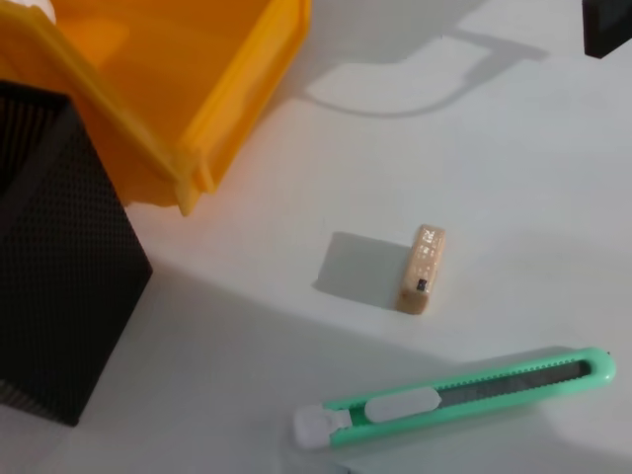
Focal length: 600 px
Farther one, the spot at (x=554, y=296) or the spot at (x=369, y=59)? The spot at (x=369, y=59)
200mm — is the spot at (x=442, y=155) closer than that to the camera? No
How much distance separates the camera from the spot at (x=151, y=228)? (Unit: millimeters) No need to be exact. 274mm
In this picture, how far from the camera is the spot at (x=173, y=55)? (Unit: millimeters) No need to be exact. 323mm
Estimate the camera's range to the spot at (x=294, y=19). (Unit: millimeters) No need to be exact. 280mm
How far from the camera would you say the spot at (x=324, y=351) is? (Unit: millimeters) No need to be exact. 245mm
